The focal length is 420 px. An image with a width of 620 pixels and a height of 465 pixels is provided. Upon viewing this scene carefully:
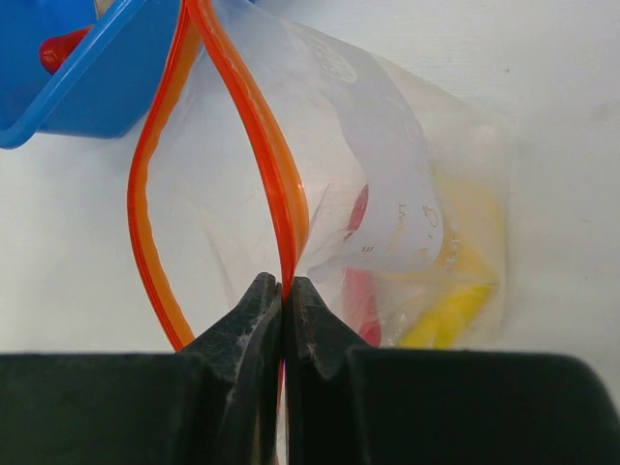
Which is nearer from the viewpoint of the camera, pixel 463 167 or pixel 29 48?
pixel 463 167

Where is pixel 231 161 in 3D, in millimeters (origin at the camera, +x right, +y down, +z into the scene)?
(-77, -69, 404)

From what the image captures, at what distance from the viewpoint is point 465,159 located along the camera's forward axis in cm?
33.0

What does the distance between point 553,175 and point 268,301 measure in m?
0.283

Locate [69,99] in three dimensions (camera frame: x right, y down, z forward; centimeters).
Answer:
(-20.7, -11.5, 34.6)

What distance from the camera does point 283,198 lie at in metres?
0.126

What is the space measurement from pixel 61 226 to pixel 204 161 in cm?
21.4

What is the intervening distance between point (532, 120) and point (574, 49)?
5.8cm

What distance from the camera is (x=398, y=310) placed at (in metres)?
0.324

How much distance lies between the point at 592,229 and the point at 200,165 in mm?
334

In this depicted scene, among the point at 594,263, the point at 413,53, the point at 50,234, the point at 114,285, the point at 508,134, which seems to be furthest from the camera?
the point at 50,234

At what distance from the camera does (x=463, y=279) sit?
0.323 m

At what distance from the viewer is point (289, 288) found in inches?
4.85

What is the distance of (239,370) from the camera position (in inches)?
2.62

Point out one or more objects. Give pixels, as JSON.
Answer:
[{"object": "zipper", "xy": [256, 135]}]

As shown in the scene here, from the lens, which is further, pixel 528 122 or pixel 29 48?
pixel 29 48

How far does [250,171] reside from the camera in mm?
397

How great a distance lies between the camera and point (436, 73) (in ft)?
1.135
